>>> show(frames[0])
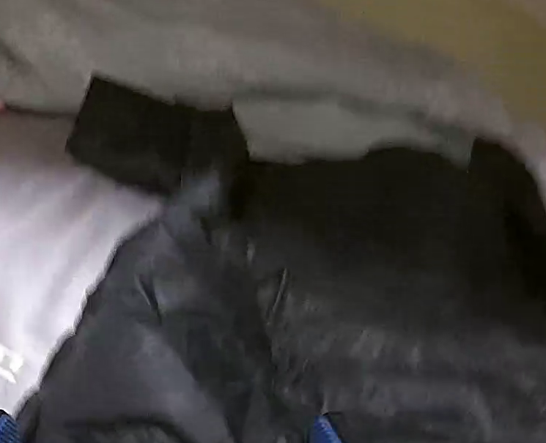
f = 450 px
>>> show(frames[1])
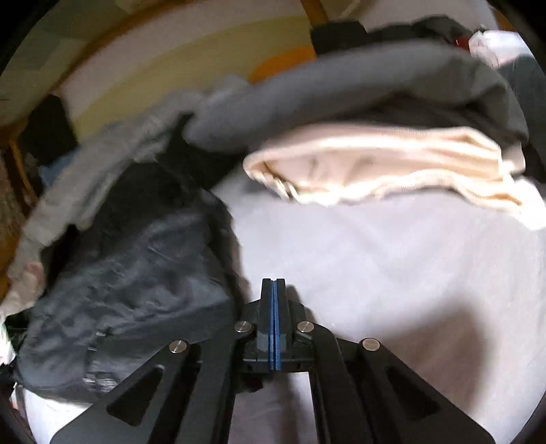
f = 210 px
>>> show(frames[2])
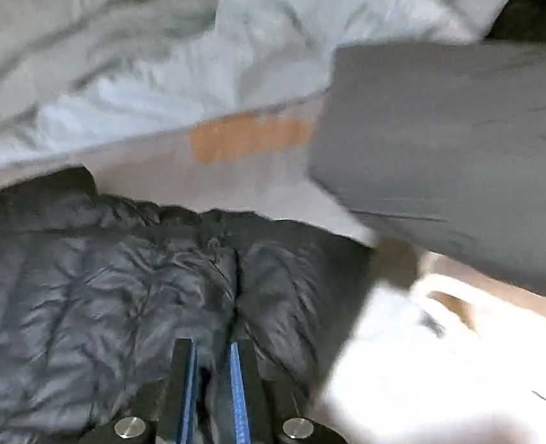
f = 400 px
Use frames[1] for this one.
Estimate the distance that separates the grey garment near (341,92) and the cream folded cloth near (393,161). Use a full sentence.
The 3D distance between the grey garment near (341,92) and the cream folded cloth near (393,161) comes to 7.5 cm.

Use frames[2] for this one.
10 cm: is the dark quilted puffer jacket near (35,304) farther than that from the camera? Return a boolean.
true

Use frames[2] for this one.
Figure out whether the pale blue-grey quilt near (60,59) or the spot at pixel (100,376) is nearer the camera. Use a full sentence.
Depth-wise, of the spot at pixel (100,376) and the pale blue-grey quilt near (60,59), the nearer is the spot at pixel (100,376).

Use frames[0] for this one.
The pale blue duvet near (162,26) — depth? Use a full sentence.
From the look of it, the pale blue duvet near (162,26) is 60.6 cm from the camera.

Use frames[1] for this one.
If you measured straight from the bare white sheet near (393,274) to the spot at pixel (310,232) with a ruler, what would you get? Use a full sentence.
Between the bare white sheet near (393,274) and the spot at pixel (310,232), the distance is 7.9 cm.

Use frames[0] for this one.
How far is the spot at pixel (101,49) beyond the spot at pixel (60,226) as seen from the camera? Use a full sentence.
The spot at pixel (101,49) is farther from the camera than the spot at pixel (60,226) by 26.5 cm.

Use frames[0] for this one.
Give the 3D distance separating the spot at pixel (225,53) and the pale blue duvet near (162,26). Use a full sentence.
The spot at pixel (225,53) and the pale blue duvet near (162,26) sit about 10.1 cm from each other.

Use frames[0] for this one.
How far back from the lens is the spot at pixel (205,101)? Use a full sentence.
The z-distance from the camera to the spot at pixel (205,101) is 61.2 cm.

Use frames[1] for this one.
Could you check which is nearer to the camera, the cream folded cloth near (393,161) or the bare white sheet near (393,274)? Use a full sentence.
Checking the cream folded cloth near (393,161) against the bare white sheet near (393,274), the one with less depth is the bare white sheet.

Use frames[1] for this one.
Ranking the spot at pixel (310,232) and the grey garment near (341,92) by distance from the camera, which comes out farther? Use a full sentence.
From the camera's viewpoint, the farther of the spot at pixel (310,232) and the grey garment near (341,92) is the spot at pixel (310,232).

